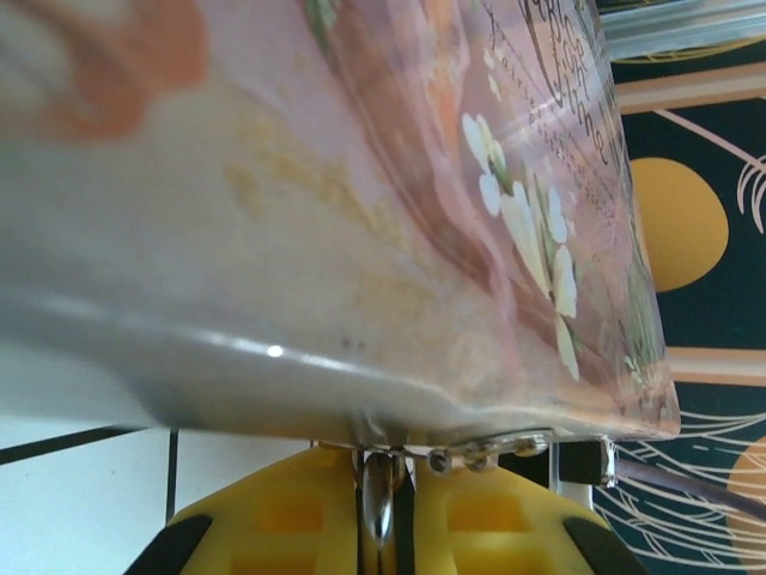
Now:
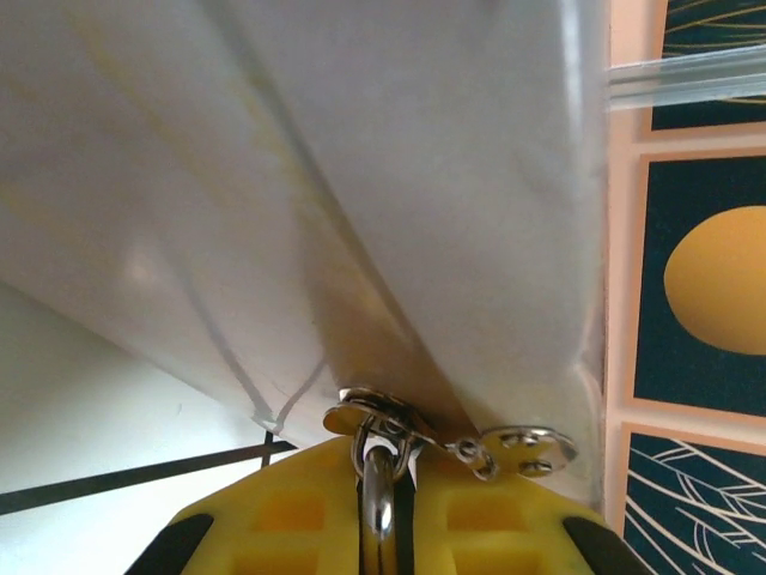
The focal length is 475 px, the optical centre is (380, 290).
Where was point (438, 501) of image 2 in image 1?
on the gripper
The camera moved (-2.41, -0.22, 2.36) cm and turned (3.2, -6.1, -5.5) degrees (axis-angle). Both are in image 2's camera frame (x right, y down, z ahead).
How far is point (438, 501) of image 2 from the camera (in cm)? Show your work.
Same point in image 1: it moves with the camera, so can't triangulate
Depth: about 6.8 cm
